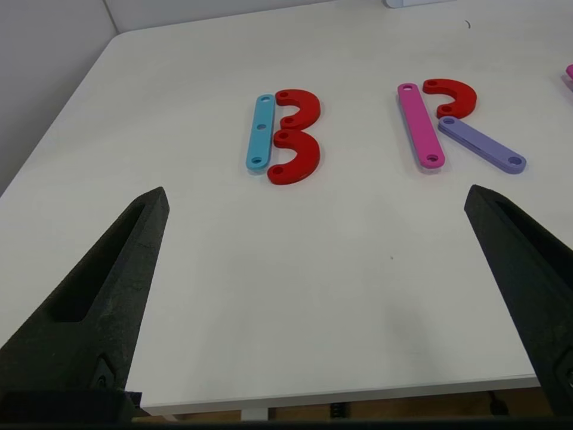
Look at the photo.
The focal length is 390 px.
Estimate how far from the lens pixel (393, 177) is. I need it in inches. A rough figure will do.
12 in.
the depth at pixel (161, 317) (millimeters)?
257 mm.
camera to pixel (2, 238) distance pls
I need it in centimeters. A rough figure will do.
33 cm.
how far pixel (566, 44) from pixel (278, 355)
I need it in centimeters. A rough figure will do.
43 cm.
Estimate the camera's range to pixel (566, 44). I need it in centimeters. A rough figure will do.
39 cm.
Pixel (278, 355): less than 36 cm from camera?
Yes.
